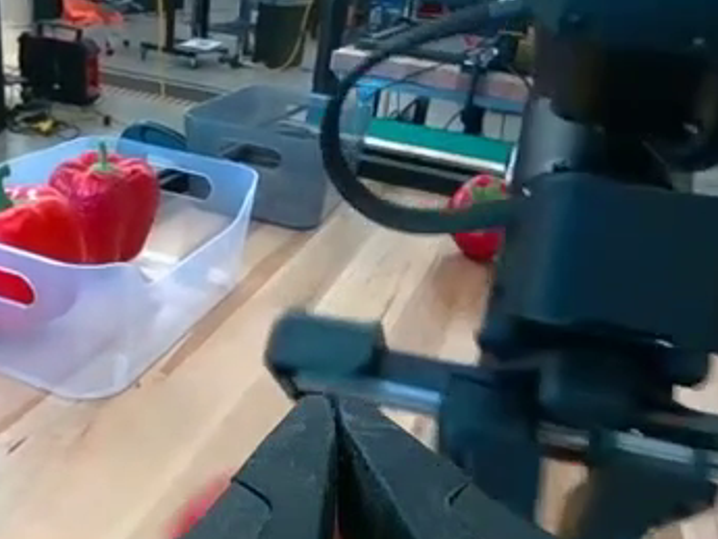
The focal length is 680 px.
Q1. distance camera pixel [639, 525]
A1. 182 millimeters

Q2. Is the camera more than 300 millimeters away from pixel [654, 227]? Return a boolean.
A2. false

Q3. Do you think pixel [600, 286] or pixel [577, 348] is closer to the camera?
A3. pixel [600, 286]

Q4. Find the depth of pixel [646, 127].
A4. 197 millimeters

